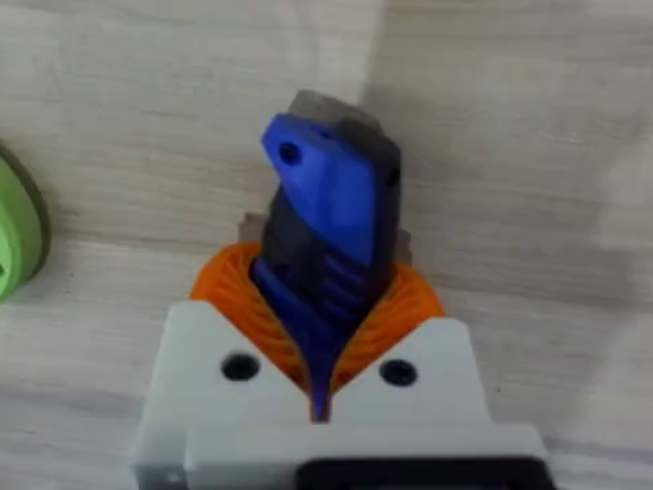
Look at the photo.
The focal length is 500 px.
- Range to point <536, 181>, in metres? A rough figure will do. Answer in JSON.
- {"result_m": 0.19}
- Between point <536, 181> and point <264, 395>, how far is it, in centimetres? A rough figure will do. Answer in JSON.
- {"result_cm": 13}
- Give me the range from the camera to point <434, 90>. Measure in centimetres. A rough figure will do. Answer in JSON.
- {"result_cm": 17}
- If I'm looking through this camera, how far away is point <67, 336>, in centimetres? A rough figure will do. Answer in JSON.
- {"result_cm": 24}
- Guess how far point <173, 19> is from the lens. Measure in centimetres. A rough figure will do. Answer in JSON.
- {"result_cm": 17}
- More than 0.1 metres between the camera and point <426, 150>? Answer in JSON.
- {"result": true}
